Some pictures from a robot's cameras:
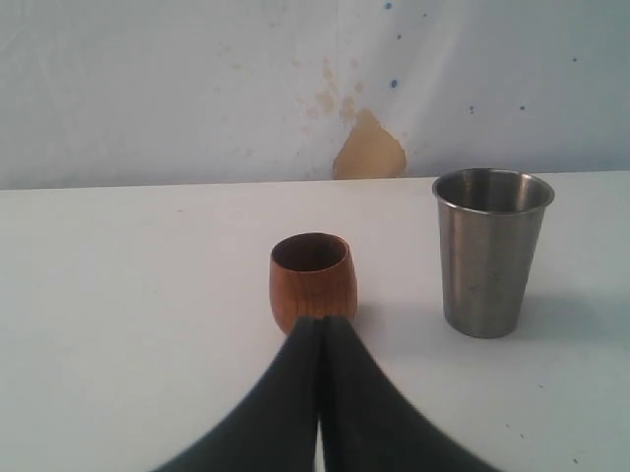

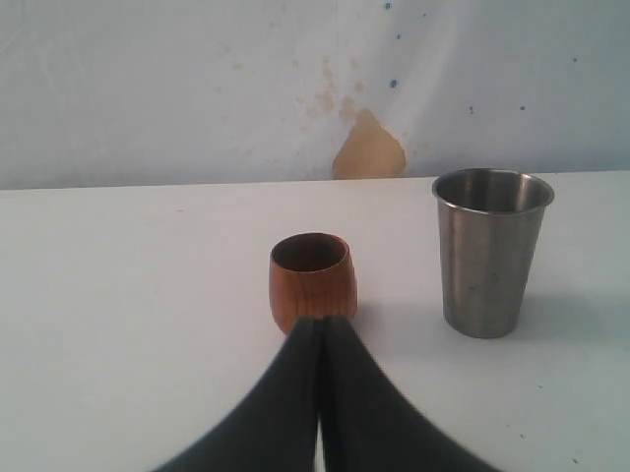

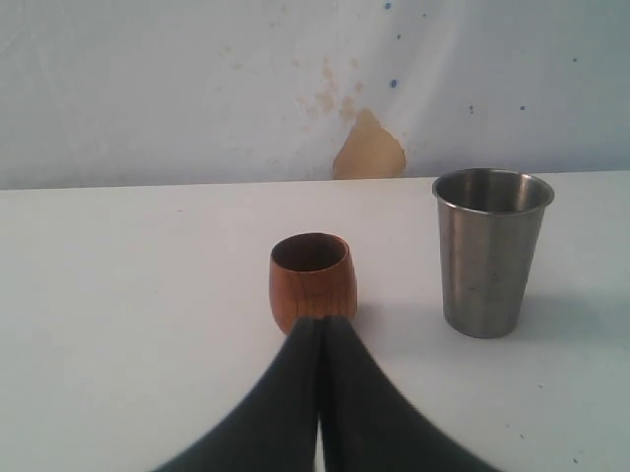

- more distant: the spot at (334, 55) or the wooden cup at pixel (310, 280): spot at (334, 55)
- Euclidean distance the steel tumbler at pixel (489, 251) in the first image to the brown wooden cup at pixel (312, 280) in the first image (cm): 13.5
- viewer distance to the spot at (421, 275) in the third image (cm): 50.0
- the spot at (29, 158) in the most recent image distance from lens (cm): 82.8
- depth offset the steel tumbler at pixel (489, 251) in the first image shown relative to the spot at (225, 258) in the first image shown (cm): -20.7
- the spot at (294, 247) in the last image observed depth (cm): 43.7
